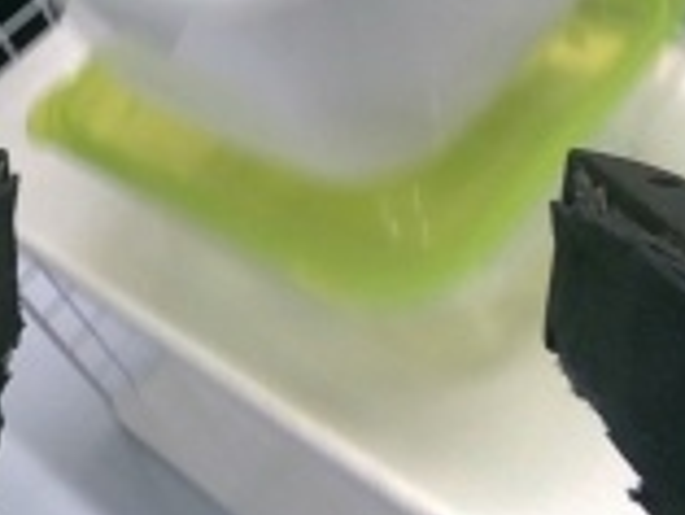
farther item, the spot at (298, 425) vs the spot at (377, 32):
the spot at (298, 425)
measured depth of the spot at (15, 106):
15 inches
larger camera distance the spot at (325, 41) or the spot at (290, 368):
the spot at (290, 368)
Distance (the spot at (543, 176), the spot at (15, 106)):
10 inches
